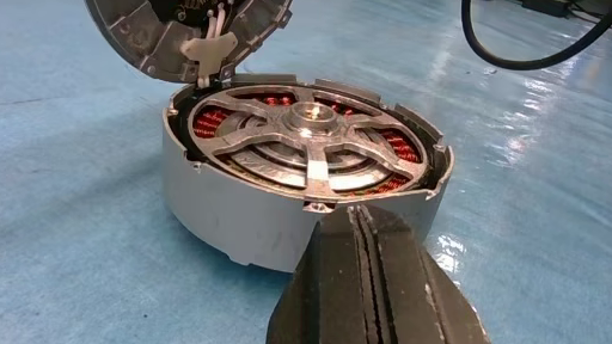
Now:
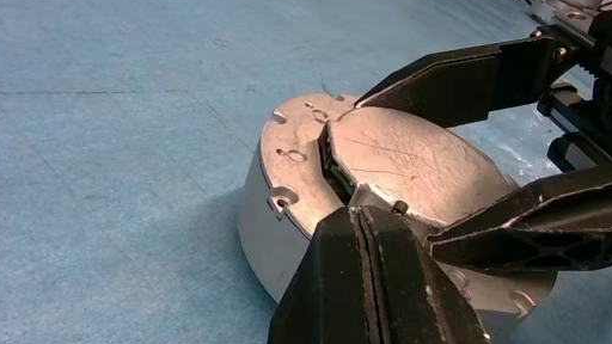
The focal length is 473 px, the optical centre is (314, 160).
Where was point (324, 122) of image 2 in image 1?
moved
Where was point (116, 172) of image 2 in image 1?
[57, 152]
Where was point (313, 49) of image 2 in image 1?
hidden
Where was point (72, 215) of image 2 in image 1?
[21, 185]
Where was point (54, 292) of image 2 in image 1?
[11, 236]
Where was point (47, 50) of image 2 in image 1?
out of view
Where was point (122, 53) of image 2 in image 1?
[52, 69]
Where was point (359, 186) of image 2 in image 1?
moved
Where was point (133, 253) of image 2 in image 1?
[79, 203]
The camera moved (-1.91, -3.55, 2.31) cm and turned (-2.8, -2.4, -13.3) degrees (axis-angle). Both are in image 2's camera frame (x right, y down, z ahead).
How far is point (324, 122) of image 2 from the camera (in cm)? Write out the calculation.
In image 1: it moved, so can't triangulate
Depth ≈ 14.3 cm
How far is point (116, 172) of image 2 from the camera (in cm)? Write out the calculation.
In image 1: (57, 152)
Lens distortion: small
Corrected for the turn = (57, 152) rotated by (2.8, 2.4, 13.3) degrees = (92, 74)
Parallax in y = 74 − 172 = -98 px
Pixels from centre = 74 − 160 = -86 px
Depth = (focal length × move down − pixels from centre × move ahead) ÷ parallax = (473 × (-3.55) − (-86) × 2.31) ÷ (-98) = (-1679.15 − (-198.66)) ÷ (-98) = -1480.49 ÷ (-98) = 15.1 cm
